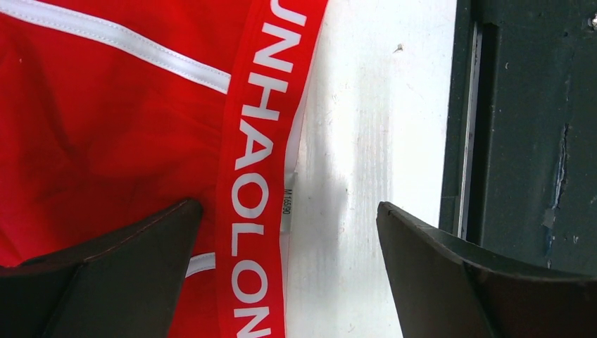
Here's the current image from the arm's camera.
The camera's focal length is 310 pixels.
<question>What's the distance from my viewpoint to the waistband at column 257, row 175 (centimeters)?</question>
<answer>About 14.5 centimeters</answer>
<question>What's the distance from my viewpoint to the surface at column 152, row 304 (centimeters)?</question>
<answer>About 10.4 centimeters</answer>
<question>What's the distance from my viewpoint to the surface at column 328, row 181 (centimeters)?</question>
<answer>About 17.1 centimeters</answer>
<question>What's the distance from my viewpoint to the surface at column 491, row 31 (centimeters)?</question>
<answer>About 19.3 centimeters</answer>
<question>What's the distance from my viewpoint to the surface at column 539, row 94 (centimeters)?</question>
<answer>About 20.5 centimeters</answer>
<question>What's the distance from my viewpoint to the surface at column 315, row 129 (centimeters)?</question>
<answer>About 16.6 centimeters</answer>
